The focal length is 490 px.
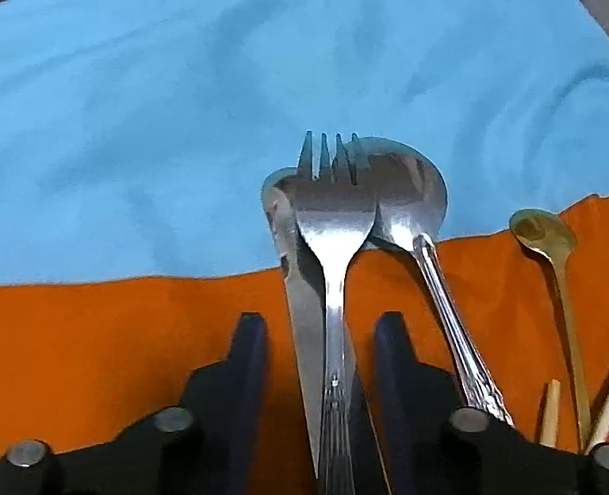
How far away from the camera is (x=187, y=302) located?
0.139 metres

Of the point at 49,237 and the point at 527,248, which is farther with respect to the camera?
the point at 527,248

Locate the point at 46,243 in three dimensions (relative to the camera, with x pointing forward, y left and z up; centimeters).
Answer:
(13.6, 8.0, 0.0)

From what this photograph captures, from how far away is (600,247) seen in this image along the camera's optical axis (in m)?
0.170

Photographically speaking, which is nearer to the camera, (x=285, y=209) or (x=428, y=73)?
(x=285, y=209)

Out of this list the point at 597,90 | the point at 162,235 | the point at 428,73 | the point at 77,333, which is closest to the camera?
the point at 77,333

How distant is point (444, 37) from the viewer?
203 millimetres

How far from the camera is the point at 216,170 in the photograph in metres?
0.161

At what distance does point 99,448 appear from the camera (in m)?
0.079

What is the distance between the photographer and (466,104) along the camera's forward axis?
7.52 inches

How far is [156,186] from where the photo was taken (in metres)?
0.154

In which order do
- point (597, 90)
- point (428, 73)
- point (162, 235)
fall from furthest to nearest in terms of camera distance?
point (597, 90), point (428, 73), point (162, 235)

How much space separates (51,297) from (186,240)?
46mm

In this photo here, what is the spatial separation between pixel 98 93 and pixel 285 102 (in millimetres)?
71

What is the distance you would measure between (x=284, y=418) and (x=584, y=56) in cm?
23.5

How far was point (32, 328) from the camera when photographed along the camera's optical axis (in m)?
0.124

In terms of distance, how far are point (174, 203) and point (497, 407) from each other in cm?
11.7

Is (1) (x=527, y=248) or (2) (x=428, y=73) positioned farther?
(2) (x=428, y=73)

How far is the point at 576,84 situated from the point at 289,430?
21.1 centimetres

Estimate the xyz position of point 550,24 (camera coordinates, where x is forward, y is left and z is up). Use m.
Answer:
(0.221, -0.135, 0.119)

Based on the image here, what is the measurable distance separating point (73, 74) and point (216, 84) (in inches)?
2.21

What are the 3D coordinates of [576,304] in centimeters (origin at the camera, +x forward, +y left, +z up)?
(15.6, -9.8, -2.2)

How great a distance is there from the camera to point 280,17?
191 millimetres
